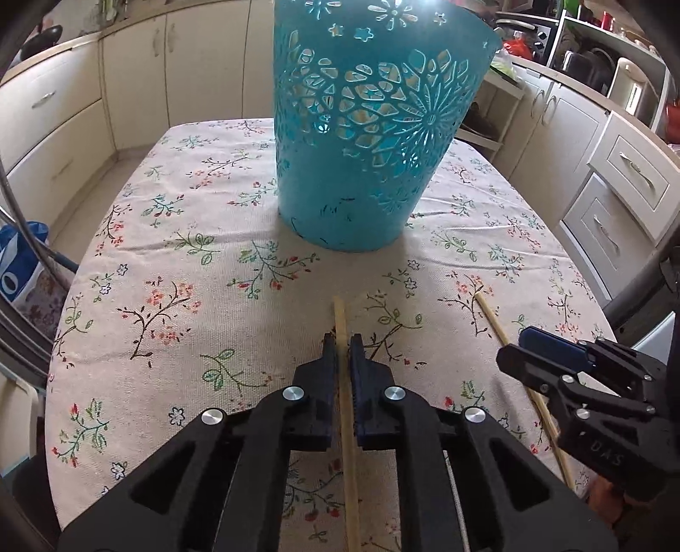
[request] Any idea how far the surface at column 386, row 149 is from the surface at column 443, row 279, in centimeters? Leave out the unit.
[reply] 10.4
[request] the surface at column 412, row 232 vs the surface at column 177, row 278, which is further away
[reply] surface at column 412, row 232
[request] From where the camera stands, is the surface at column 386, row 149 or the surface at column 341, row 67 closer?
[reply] surface at column 341, row 67
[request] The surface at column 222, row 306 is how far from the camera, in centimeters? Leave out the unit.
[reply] 13.4
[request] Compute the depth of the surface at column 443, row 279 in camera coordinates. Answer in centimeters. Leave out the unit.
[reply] 17.7
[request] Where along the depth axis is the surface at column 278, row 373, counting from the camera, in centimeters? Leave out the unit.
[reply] 11.8
